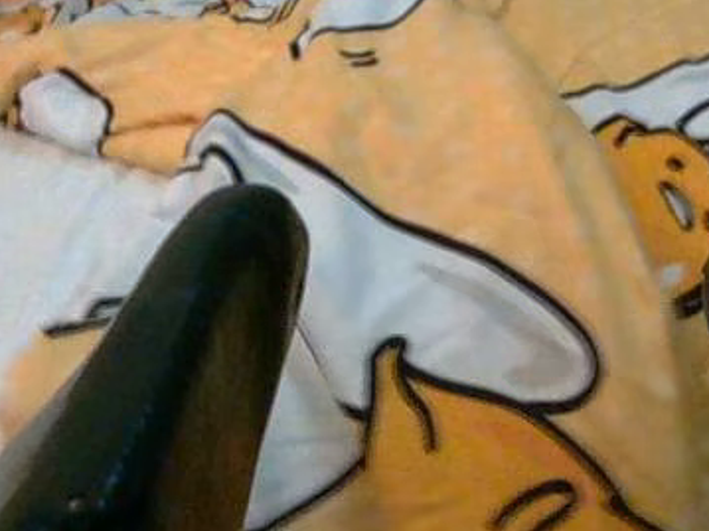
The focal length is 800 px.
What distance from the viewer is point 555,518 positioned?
314 millimetres

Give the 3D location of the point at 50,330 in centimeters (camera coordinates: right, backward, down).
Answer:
(-12.9, -36.4, 2.7)

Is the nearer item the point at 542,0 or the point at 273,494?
the point at 273,494

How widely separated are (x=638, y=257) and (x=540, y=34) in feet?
0.842

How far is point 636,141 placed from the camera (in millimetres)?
431

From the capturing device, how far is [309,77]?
1.415 feet

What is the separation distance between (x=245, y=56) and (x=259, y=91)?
0.289 ft

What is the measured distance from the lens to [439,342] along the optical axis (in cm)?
33.7

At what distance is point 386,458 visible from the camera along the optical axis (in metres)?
0.329

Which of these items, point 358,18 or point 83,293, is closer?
point 83,293

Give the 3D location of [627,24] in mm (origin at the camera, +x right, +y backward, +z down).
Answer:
(189, -528, -167)

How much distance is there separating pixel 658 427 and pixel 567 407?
37 millimetres

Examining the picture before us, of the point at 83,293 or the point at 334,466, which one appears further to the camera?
the point at 83,293

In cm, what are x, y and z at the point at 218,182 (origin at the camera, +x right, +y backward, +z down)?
(-6.5, -39.2, -4.0)

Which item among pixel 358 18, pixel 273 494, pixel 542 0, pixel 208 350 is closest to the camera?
pixel 208 350

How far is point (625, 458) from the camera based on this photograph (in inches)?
12.41

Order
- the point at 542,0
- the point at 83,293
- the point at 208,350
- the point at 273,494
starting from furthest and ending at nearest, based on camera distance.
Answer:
the point at 542,0, the point at 83,293, the point at 273,494, the point at 208,350

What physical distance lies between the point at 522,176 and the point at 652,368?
10.1 centimetres

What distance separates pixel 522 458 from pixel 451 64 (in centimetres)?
21.1

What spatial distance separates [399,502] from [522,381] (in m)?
0.067

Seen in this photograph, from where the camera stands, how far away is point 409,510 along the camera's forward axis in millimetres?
325

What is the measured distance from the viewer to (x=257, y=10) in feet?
2.307

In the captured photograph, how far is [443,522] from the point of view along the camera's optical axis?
0.321 metres
